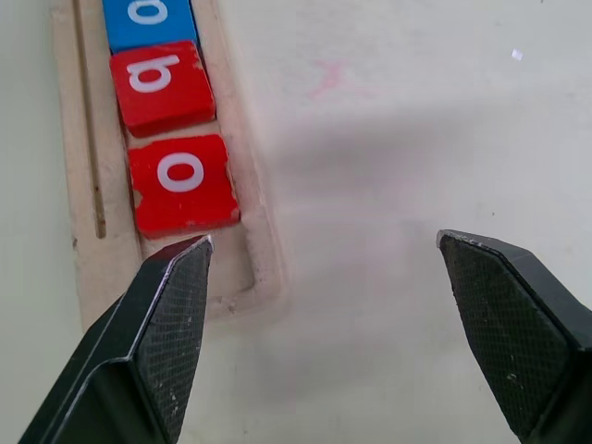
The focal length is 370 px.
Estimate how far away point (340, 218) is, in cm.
12.9
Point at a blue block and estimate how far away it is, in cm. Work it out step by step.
Location: (139, 23)
Edges: (106, 27), (192, 17)
Size in the image = √((192 − 106)² + (27 − 17)²) = 87 px
Real size ≈ 3.2 cm
Depth = focal length × real size / size in the image = 370 × 3.2 / 87 = 13.6 cm
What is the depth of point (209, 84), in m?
0.134
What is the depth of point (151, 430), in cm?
6.2
